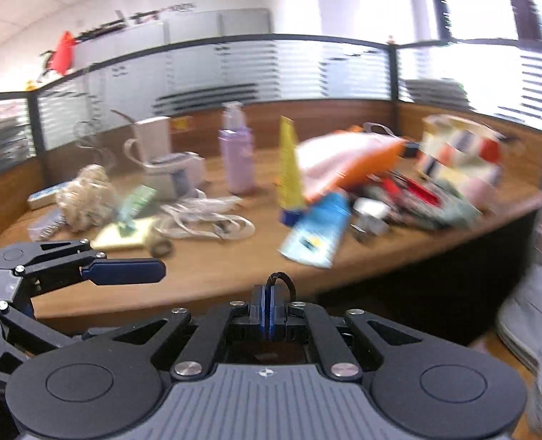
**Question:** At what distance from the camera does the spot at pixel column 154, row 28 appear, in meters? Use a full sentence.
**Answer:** Measured from the camera, the spot at pixel column 154, row 28 is 1.729 m away.

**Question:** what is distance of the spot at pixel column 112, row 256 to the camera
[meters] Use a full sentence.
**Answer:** The range from the camera to the spot at pixel column 112, row 256 is 0.288 m.

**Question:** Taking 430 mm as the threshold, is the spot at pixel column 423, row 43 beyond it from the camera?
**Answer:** yes

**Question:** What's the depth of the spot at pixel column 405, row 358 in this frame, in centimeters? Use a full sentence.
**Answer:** The depth of the spot at pixel column 405, row 358 is 5.6 cm.

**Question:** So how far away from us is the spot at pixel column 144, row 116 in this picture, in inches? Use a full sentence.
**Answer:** Relative to the camera, the spot at pixel column 144, row 116 sits at a depth of 27.3 in.

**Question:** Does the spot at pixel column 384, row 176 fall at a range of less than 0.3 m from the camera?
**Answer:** no

